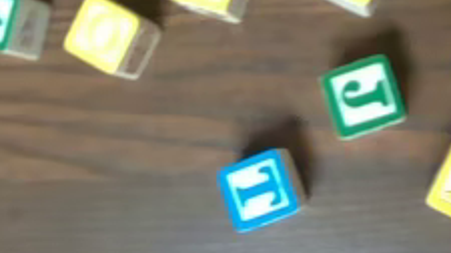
<question>Moving from the blue-lettered cube near (261, 183) to the green-R wooden cube near (363, 93), does the horizontal pixel coordinate increase?</question>
<answer>Yes</answer>
<question>If this photo were printed on thin paper and viewed through the back against a light, would the blue-lettered cube near (261, 183) appear to the right or left of the green-R wooden cube near (363, 93)?</question>
<answer>Right</answer>
